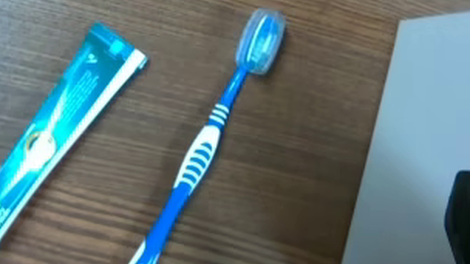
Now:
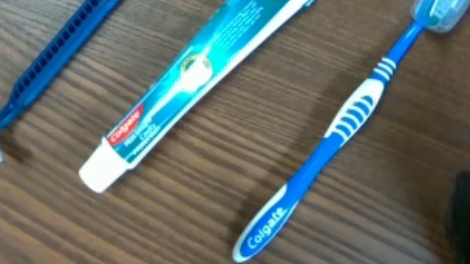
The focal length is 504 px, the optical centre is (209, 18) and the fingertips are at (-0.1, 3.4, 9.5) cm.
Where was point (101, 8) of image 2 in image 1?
out of view
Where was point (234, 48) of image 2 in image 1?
[75, 119]
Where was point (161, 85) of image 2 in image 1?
[7, 168]
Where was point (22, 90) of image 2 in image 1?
out of view
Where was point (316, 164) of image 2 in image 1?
[169, 215]
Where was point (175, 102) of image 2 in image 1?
[23, 182]
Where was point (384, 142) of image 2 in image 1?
[230, 181]
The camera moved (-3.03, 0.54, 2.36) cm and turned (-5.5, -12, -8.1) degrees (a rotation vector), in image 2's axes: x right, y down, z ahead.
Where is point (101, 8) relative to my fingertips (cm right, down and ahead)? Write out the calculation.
Match in image 1: out of view, so can't triangulate
Estimated depth ≈ 25.2 cm
Right of the camera = (x − centre x) × depth / focal length = (101 − 209) × 25.2 / 504 = -5.4 cm
Down from the camera = (y − centre y) × depth / focal length = (8 − 18) × 25.2 / 504 = -0.5 cm
From the fingertips = (right, down, depth) − fingertips = (-5.4, -0.5, 25.2) − (-0.1, 3.4, 9.5) = (-5.3, -3.9, 15.7) cm
Would the fingertips close on that exact spot? no
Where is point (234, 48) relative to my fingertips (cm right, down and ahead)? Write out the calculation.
Match in image 1: (75, 119)
Lens distortion: small
With the camera's turn undone = (75, 119) rotated by (5.5, 12, 8.1) degrees = (175, 55)
Shift in x = 175 − 234 = -59 px
Pixels from centre = 175 − 209 = -34 px
Depth = (focal length × move right − pixels from centre × move ahead) / shift = (504 × (-3.03) − (-34) × 2.36) / (-59) = (-1527.12 − (-80.24)) / (-59) = -1446.88 / (-59) = 24.5 cm
Right of the camera = (x − centre x) × depth / focal length = (234 − 209) × 24.5 / 504 = 1.2 cm
Down from the camera = (y − centre y) × depth / focal length = (48 − 18) × 24.5 / 504 = 1.5 cm
From the fingertips = (right, down, depth) − fingertips = (1.2, 1.5, 24.5) − (-0.1, 3.4, 9.5) = (1.3, -1.9, 15.0) cm
Would the fingertips close on that exact spot? no
